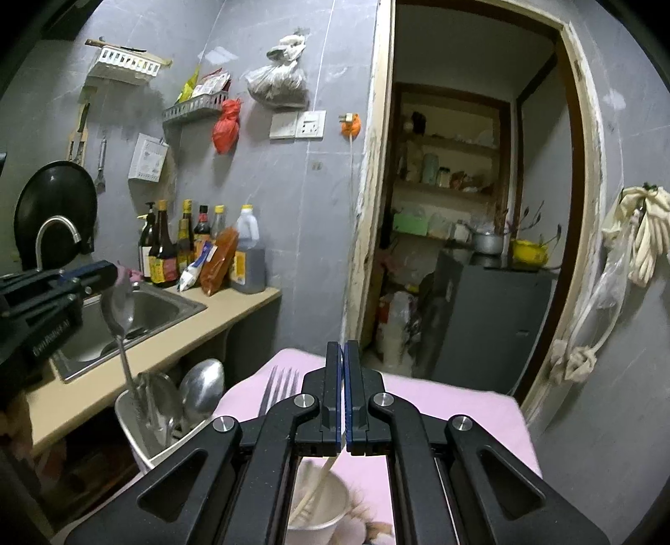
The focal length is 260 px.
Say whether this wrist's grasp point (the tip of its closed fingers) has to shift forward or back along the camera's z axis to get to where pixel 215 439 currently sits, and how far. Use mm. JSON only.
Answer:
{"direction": "back", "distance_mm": 73}

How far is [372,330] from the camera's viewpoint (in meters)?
1.725

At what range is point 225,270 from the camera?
0.691 meters

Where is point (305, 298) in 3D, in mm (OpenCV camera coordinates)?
(-94, 47, 774)

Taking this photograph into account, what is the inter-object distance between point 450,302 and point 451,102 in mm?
1609

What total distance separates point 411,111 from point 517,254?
4.571 ft

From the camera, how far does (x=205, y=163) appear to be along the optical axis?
2.501ft

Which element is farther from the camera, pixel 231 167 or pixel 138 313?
pixel 231 167

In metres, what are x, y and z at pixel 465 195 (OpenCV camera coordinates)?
(0.980, -0.667, 1.708)

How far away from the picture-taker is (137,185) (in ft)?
2.135

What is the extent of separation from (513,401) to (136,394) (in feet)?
1.811

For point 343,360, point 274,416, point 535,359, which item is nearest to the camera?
point 274,416

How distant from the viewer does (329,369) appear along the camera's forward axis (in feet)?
0.317

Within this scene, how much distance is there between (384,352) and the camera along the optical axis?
169.0 centimetres

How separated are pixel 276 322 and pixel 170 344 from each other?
1.402 ft

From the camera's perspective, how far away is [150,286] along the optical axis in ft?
2.171

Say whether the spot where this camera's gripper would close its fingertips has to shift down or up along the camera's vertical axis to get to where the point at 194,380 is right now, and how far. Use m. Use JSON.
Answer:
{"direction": "down", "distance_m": 0.044}

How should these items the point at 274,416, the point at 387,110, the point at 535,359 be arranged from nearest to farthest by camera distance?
the point at 274,416, the point at 387,110, the point at 535,359

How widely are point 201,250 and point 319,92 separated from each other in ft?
2.035

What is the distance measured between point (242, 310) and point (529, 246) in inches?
47.88

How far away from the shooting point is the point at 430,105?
5.217ft

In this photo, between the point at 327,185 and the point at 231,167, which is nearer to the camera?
the point at 327,185

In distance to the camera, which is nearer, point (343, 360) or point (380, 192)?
point (343, 360)

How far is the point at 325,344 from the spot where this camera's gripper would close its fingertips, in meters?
0.685

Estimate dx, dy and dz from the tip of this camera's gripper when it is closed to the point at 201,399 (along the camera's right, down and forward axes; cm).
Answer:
(-10.8, 5.6, 3.9)

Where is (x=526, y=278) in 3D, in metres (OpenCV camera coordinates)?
(0.818, -0.022, 0.894)

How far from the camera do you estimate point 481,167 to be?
5.315 ft
